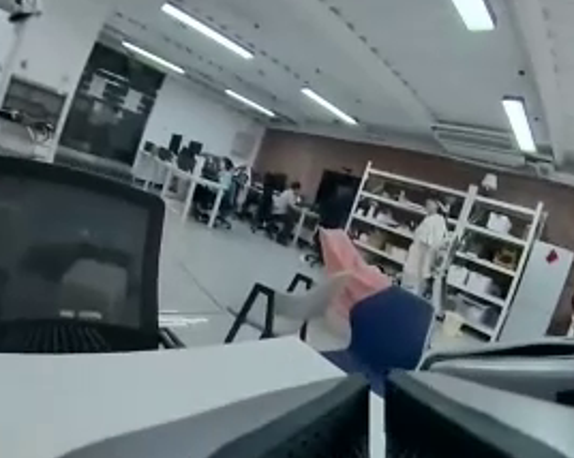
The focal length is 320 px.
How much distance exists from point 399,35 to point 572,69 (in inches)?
65.75

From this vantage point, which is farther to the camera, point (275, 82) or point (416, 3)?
point (275, 82)

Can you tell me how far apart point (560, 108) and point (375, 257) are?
3.29 m

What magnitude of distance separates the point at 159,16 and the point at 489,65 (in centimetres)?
449.6

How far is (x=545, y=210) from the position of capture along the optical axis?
11.582 feet

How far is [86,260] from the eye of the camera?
743 mm

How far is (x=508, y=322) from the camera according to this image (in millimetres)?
3367

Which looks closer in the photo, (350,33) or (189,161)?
(350,33)

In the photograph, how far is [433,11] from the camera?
2164mm

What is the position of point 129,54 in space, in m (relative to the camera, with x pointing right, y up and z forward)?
(-2.678, 2.767, 4.872)

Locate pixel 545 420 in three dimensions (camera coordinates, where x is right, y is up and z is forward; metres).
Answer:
(0.054, -0.045, 0.052)

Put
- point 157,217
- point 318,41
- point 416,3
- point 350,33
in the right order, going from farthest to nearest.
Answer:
point 318,41 → point 350,33 → point 416,3 → point 157,217

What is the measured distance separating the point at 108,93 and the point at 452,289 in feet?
19.74

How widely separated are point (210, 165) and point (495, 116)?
407.8 cm

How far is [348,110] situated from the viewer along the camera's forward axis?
187.36 inches

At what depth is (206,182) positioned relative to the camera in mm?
4825

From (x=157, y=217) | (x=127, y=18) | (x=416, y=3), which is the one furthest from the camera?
(x=127, y=18)

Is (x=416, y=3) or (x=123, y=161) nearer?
(x=416, y=3)

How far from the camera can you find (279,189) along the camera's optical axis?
5233 millimetres

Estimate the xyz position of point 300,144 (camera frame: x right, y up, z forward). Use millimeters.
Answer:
(205, 1411, 5330)

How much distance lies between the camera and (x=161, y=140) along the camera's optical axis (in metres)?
5.06

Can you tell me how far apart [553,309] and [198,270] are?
4077 mm

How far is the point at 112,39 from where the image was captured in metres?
4.70
